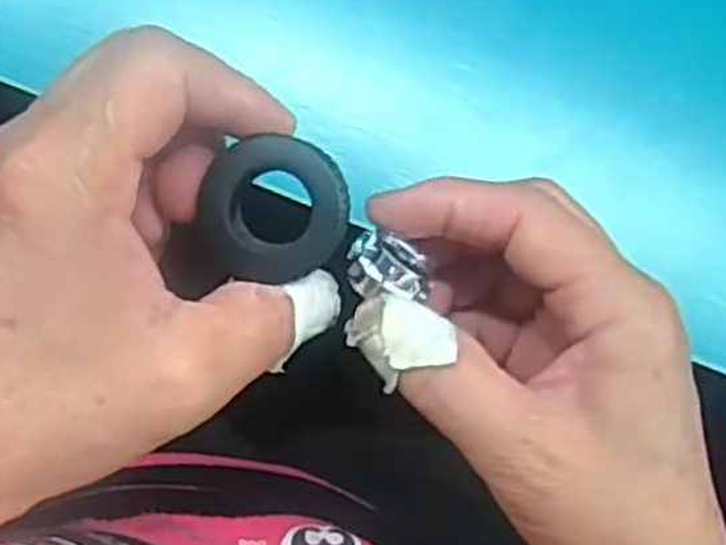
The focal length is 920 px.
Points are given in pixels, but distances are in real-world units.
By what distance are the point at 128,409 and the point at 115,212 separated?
4.5cm

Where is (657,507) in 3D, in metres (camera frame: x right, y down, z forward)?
(0.076, 0.061, 0.232)

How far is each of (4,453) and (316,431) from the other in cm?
27.4

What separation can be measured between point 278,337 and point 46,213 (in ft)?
0.216

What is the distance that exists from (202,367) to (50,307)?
0.037 m

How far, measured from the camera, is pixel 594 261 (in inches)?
9.48

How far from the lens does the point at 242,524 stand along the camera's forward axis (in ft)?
0.985

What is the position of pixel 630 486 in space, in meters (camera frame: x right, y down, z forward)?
(0.068, 0.055, 0.230)

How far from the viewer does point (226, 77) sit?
22.8cm

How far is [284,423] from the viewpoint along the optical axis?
0.470 m

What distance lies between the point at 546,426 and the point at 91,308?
0.375 feet

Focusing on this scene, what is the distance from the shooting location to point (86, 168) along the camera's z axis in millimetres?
206

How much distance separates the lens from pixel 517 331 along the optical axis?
0.938 feet

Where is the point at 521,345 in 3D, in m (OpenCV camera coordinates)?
(0.049, 0.023, 0.285)

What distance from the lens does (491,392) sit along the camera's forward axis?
23.2 centimetres

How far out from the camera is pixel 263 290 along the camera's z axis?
0.237m

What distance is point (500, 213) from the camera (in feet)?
0.816
